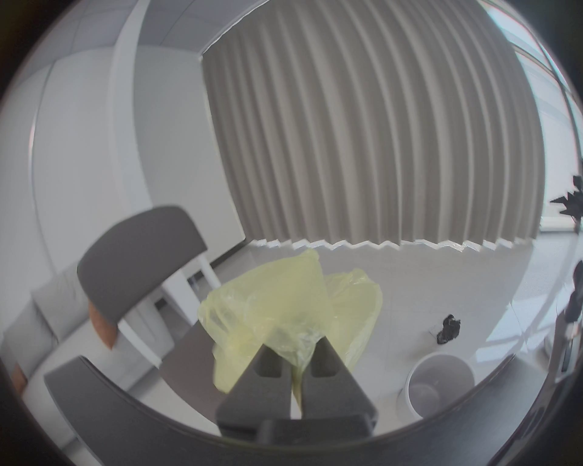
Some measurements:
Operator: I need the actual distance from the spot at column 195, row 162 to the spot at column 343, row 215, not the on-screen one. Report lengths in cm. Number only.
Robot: 161.4
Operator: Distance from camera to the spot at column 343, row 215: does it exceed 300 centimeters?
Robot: no
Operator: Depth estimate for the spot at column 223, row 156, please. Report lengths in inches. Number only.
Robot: 65.8
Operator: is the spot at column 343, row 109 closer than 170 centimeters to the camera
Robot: yes
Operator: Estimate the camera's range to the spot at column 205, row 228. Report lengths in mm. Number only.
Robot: 1606
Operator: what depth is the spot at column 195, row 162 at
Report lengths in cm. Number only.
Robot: 141.4
